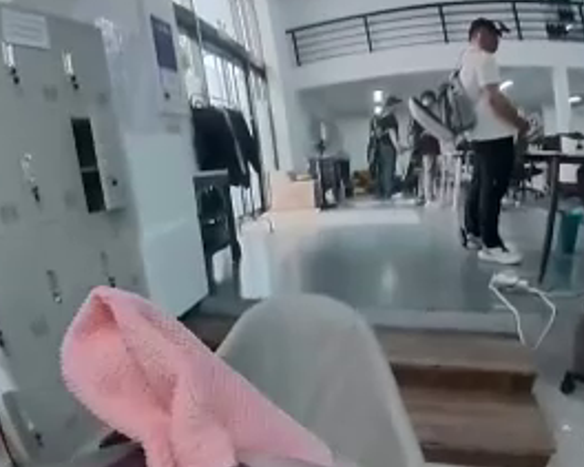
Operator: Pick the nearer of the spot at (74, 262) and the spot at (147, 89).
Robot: the spot at (74, 262)
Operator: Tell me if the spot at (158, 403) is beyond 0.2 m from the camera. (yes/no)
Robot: no
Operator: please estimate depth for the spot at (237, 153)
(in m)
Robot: about 3.06 m
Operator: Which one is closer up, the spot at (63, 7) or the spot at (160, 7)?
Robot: the spot at (63, 7)
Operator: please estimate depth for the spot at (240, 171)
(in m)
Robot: about 3.06 m
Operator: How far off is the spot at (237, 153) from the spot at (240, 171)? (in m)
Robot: about 0.16 m
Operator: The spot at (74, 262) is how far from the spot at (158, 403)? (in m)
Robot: about 1.31 m
